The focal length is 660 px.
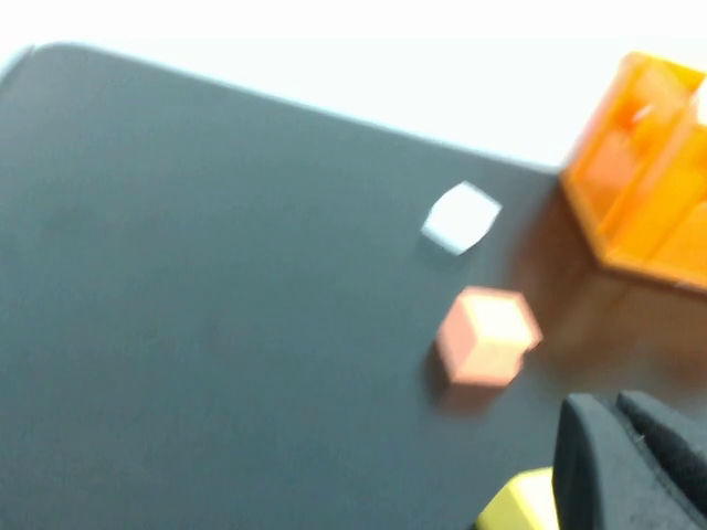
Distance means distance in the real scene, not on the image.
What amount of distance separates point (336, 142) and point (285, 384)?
0.284m

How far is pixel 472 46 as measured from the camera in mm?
577

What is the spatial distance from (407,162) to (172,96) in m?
0.203

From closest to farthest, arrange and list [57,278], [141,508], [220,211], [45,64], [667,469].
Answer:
[667,469], [141,508], [57,278], [220,211], [45,64]

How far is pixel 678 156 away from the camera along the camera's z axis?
1.573ft

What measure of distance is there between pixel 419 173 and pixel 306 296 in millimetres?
213

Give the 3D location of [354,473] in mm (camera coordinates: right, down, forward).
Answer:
(2, 94, 316)

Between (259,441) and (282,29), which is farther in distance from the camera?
(282,29)

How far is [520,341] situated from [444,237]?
145 millimetres

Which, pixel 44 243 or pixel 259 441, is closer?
pixel 259 441

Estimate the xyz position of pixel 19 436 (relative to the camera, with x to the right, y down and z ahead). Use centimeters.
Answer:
(-13.7, 6.8, 28.0)

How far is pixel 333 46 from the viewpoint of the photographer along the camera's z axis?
1.909 feet

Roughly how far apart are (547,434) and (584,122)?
0.356m

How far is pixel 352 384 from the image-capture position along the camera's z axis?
360mm

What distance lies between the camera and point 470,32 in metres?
0.569

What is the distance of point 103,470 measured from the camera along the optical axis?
0.918ft

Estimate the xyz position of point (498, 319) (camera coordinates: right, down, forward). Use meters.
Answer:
(0.085, 0.026, 0.380)

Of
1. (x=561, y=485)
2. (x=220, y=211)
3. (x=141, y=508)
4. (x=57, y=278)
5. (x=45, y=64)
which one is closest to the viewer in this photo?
(x=561, y=485)

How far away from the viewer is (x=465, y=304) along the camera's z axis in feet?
1.254

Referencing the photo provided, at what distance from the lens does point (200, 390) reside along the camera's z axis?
327 mm

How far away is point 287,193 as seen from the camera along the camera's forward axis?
48.9cm

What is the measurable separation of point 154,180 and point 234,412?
0.654 ft

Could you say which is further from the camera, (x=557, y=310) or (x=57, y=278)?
(x=557, y=310)
